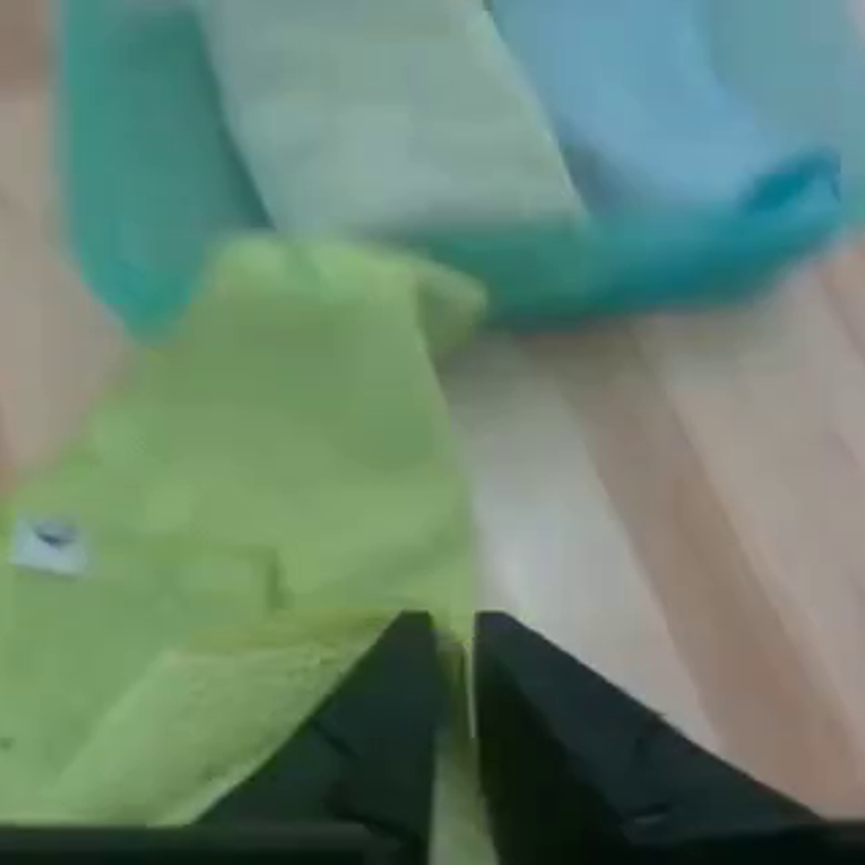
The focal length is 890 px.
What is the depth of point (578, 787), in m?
0.067
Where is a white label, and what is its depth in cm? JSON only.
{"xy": [47, 538], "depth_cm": 26.9}
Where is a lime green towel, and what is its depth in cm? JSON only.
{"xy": [245, 519], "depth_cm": 26.8}
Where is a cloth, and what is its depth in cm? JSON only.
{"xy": [397, 139], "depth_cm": 27.5}
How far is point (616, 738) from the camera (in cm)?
7.2
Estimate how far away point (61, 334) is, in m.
0.301
